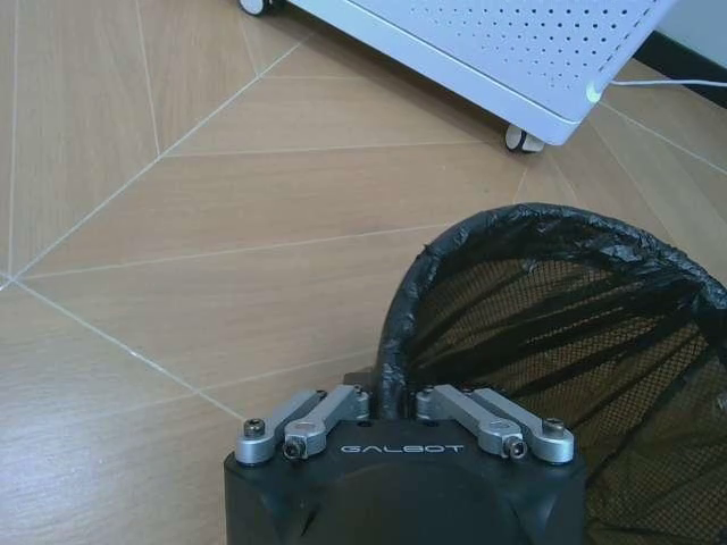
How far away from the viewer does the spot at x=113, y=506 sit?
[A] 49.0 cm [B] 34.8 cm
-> B
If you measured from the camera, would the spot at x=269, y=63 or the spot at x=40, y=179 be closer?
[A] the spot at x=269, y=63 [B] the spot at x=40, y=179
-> B
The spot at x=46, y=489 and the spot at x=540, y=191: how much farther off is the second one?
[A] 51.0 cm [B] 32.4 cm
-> B
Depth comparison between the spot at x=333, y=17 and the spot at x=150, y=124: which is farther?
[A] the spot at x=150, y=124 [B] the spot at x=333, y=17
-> B
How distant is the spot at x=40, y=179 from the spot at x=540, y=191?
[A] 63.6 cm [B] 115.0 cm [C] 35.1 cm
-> A
